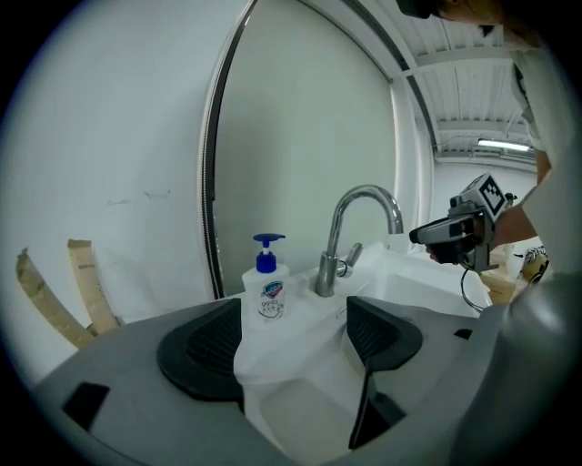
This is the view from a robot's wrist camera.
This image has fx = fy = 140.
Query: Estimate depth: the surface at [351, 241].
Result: 69.0 centimeters.
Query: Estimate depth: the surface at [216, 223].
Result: 33.4 centimeters.
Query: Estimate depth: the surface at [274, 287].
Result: 20.1 centimeters.
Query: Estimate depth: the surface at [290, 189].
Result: 44.5 centimeters.
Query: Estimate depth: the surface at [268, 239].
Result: 19.5 centimeters.
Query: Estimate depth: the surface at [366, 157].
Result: 69.0 centimeters.
